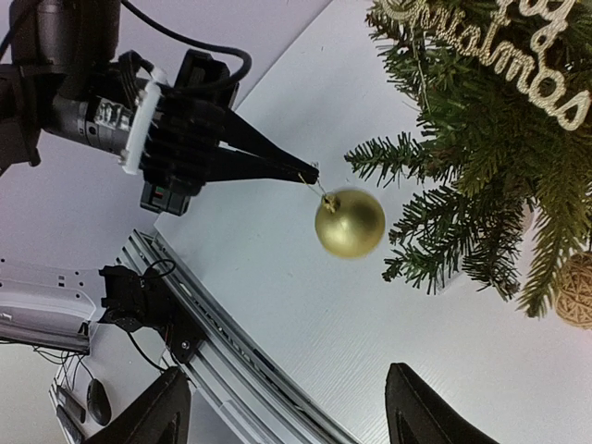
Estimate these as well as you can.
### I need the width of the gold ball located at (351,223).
Approximately 5.4 centimeters

